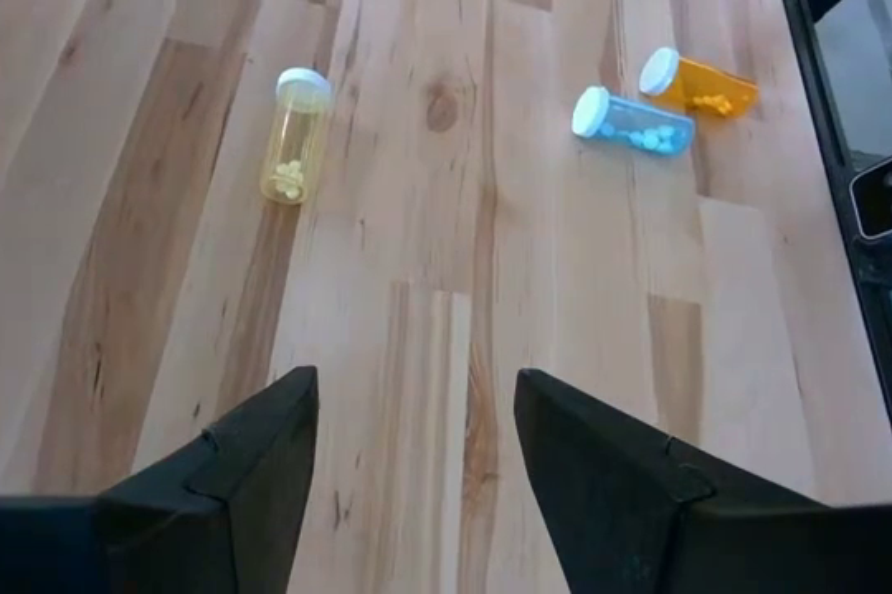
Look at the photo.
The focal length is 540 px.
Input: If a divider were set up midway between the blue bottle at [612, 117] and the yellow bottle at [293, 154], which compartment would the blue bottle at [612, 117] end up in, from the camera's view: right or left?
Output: right
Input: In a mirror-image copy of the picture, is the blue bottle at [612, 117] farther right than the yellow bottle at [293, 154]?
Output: no
